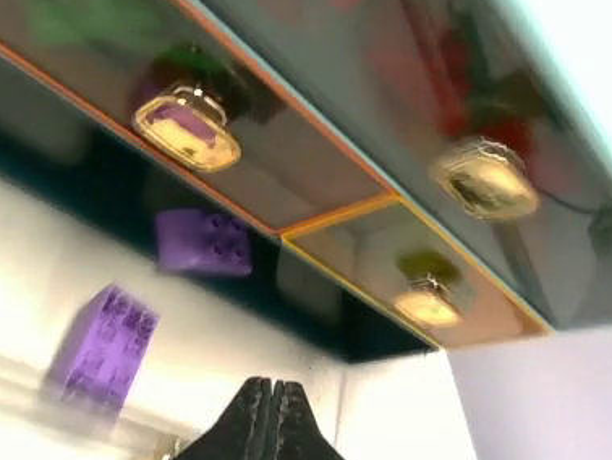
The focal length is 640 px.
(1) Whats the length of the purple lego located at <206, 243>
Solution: 55 mm.
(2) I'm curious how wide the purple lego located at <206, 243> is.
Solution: 35 mm.
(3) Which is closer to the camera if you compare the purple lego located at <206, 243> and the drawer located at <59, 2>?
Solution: The drawer.
